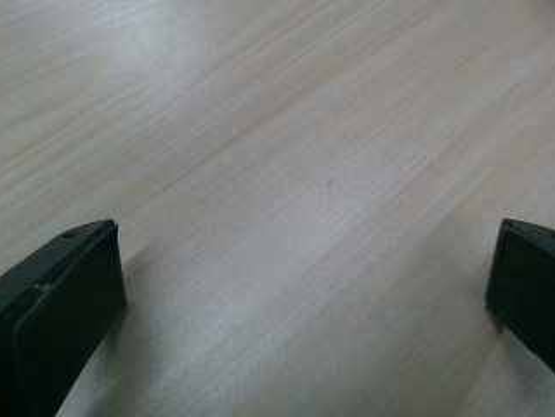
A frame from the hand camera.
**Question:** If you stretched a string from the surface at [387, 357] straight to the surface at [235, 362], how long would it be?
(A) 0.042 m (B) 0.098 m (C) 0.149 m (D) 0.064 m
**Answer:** A

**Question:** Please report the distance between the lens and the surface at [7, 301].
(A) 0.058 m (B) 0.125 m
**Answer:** A

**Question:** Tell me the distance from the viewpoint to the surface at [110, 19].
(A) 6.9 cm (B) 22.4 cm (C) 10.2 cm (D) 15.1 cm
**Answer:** D

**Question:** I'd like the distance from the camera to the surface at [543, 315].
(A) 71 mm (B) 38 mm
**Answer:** A

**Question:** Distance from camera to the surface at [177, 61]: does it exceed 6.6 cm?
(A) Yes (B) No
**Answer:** A

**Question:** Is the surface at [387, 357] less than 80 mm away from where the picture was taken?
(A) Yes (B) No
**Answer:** B

